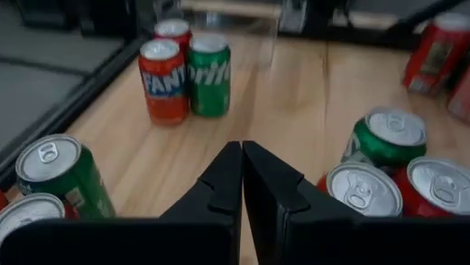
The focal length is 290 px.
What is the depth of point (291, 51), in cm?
63.8
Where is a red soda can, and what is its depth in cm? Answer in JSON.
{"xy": [161, 61], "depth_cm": 38.7}
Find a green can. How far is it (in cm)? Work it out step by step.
Location: (57, 170)
Edges: (21, 154), (106, 190)
Span in pixels = sqrt((106 - 21)^2 + (190 - 154)^2) = 92 px
Physical span ≈ 8.5 cm
Distance from the camera = focal length * physical span / span in pixels = 290 * 8.5 / 92 = 26.8 cm
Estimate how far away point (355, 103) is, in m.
0.496
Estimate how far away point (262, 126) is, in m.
0.458
